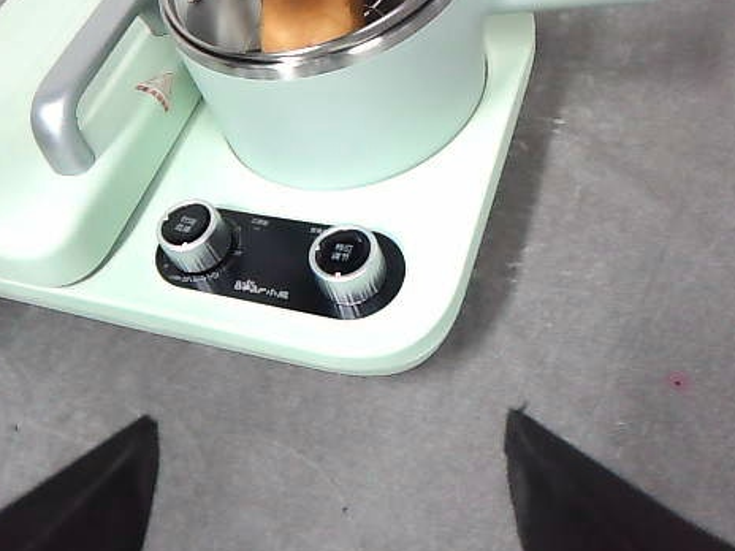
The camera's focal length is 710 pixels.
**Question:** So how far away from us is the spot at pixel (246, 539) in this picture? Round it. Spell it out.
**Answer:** Thirty-four centimetres.

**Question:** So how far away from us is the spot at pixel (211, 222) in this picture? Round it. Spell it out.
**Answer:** Thirty-five centimetres.

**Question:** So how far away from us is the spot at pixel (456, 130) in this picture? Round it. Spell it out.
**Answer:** Thirty-seven centimetres.

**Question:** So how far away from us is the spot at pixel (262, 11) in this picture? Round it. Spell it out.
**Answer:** Thirty-six centimetres.

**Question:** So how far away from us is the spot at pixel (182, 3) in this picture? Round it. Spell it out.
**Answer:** Thirty-five centimetres.

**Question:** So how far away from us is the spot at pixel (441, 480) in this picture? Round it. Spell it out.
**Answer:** Thirty-four centimetres.

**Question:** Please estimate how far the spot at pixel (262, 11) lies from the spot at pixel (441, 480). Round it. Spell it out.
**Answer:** Twenty-five centimetres.

